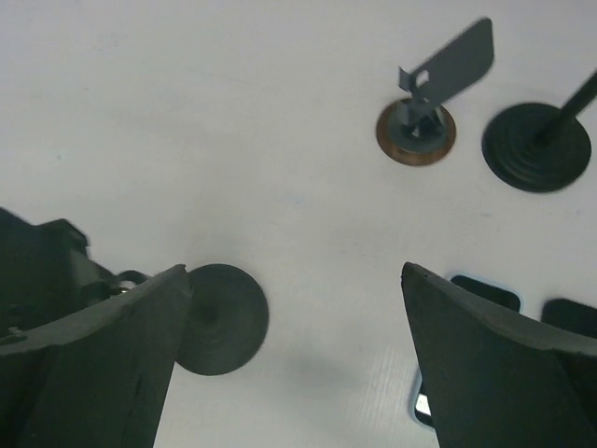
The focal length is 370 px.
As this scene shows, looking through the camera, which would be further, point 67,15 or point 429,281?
point 67,15

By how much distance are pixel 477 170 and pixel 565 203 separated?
0.321 feet

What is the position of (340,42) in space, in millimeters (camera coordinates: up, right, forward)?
(253, 55, 492)

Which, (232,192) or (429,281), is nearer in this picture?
(429,281)

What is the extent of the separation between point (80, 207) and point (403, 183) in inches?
15.24

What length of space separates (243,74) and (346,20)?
0.164 meters

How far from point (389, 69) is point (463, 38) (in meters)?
0.148

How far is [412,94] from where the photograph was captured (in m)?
0.378

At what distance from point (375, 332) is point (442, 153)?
0.712ft

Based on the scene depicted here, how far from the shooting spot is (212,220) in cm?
42.0

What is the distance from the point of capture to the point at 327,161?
433 mm

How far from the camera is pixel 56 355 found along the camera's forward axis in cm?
6.8

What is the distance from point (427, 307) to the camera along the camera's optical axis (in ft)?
0.394

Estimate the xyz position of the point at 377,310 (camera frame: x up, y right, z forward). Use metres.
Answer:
(-0.083, 0.079, 0.371)

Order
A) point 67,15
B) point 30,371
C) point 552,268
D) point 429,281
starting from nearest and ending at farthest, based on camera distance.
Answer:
point 30,371
point 429,281
point 552,268
point 67,15

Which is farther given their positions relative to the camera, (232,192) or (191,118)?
(191,118)

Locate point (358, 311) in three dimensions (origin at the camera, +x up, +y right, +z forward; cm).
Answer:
(-8.4, 6.0, 37.2)

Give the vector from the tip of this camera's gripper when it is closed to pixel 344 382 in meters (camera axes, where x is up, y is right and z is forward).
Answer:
(-0.131, 0.045, 0.202)

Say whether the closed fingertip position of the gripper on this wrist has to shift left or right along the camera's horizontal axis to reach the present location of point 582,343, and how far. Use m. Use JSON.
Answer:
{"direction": "right", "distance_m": 0.056}

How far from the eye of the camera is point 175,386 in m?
0.363

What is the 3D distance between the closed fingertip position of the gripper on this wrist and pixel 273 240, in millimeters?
258

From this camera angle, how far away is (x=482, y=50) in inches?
12.15

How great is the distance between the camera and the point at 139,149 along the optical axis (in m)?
0.461

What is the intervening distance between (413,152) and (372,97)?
9.6 cm

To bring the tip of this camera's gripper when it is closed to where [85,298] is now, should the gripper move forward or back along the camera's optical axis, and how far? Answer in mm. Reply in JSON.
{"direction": "forward", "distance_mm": 63}

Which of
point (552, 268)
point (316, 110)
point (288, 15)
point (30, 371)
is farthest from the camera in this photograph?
point (288, 15)

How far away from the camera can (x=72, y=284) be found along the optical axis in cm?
20.9
